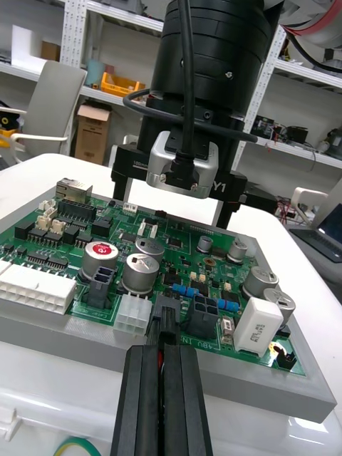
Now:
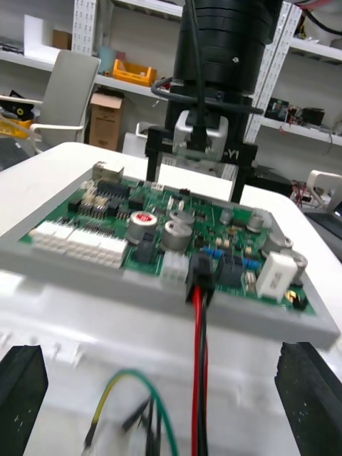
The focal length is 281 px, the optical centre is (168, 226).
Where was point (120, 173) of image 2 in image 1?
[87, 191]
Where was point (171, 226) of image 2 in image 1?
[134, 260]
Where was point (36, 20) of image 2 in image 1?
[25, 31]
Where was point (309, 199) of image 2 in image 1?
[293, 215]
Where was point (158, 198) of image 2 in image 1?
[129, 221]
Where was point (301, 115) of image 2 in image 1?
[286, 133]
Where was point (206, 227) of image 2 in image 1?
[181, 257]
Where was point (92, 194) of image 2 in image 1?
[49, 217]
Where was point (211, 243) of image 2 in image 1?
[184, 278]
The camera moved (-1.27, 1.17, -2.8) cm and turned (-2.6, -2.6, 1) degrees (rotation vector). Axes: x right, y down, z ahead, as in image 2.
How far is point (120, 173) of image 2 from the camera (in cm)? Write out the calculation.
In image 1: (87, 191)
Lens distortion: small
With the camera's turn undone = (87, 191) rotated by (2.6, 2.6, -1) degrees = (99, 180)
Parallax in x = 99 − 120 = -21 px
Pixels from centre = 99 − 168 = -69 px
Depth = (focal length × move right − pixels from centre × move ahead) ÷ parallax = (281 × (-1.27) − (-69) × (-2.8)) ÷ (-21) = (-356.87 − 193.2) ÷ (-21) = -550.07 ÷ (-21) = 26.2 cm
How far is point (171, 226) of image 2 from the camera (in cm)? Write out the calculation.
In image 1: (134, 260)
Lens distortion: small
With the camera's turn undone = (134, 260) rotated by (2.6, 2.6, -1) degrees = (147, 247)
Parallax in x = 147 − 171 = -24 px
Pixels from centre = 147 − 168 = -21 px
Depth = (focal length × move right − pixels from centre × move ahead) ÷ parallax = (281 × (-1.27) − (-21) × (-2.8)) ÷ (-24) = (-356.87 − 58.8) ÷ (-24) = -415.67 ÷ (-24) = 17.3 cm
